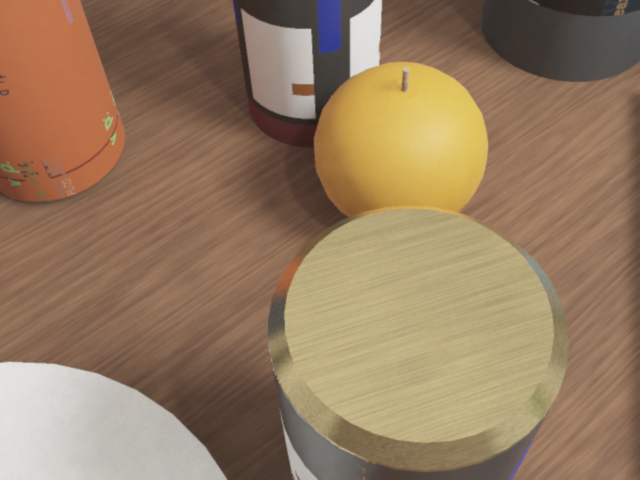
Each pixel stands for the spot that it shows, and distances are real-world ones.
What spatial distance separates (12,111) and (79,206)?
60 millimetres

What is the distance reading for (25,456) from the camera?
26.7cm

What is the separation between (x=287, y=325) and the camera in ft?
0.54

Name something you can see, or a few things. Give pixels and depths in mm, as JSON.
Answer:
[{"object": "can", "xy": [414, 349], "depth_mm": 160}]

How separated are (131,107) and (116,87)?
0.02m

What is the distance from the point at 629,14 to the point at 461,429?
0.882ft

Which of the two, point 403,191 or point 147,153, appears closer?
point 403,191

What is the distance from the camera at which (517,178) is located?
0.34m

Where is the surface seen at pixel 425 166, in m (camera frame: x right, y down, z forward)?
(0.039, -0.027, 0.280)

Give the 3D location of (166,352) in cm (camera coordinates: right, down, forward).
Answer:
(-6.0, 4.4, 29.8)

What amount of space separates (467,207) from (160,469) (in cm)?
17.0

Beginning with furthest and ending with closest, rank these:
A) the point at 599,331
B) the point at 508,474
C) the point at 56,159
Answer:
1. the point at 56,159
2. the point at 599,331
3. the point at 508,474

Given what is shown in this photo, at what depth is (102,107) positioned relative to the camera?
0.33m

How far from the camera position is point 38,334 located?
11.99 inches

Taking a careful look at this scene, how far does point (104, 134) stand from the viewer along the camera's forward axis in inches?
13.16

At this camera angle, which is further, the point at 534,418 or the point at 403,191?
the point at 403,191

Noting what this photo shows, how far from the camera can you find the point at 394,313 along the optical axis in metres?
0.17

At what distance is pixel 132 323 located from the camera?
30.6 centimetres
